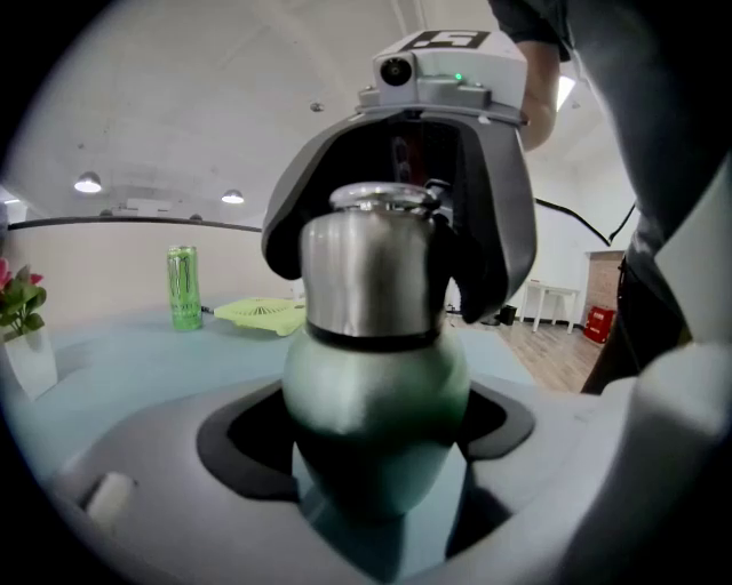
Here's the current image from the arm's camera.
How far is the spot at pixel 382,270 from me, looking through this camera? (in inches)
Approximately 2.6 inches.
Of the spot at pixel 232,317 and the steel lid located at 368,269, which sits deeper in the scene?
The spot at pixel 232,317 is more distant.
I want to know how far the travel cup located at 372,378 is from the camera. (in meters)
Around 0.067 meters.
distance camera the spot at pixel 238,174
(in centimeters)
It's about 344.5 centimeters away.
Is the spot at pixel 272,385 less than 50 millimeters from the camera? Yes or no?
no
